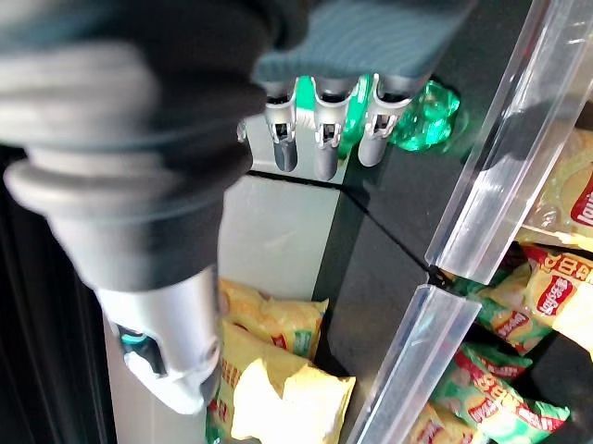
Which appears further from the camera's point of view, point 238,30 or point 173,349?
point 173,349

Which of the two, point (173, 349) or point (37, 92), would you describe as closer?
point (37, 92)

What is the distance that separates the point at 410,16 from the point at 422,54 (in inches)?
0.58

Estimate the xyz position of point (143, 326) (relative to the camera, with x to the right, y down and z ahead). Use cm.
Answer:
(-3.4, 2.2, 7.3)

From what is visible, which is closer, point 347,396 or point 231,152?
point 231,152

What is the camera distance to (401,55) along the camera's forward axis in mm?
76

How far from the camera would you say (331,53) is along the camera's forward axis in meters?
0.073

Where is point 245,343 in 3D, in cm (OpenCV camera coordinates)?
(-6.0, 17.2, 46.8)

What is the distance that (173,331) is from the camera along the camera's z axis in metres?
0.076

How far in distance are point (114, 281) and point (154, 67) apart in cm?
4.5

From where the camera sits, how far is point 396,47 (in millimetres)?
73

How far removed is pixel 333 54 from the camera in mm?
73

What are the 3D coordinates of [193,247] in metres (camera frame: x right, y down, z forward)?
(-0.020, 0.003, 0.066)

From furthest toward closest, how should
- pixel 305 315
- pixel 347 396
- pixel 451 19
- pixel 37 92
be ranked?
pixel 305 315 → pixel 347 396 → pixel 451 19 → pixel 37 92

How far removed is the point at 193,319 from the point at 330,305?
1.461 feet

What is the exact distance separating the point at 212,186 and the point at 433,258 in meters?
0.241

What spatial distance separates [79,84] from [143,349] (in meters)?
0.061

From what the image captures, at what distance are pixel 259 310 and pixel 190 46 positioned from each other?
1.718 feet

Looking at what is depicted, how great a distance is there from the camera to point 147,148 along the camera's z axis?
0.167 feet

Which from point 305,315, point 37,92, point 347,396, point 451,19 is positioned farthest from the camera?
point 305,315

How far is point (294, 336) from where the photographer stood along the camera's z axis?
0.512 m

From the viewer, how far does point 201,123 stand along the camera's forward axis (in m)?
0.053

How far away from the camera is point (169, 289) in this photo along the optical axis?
69 mm
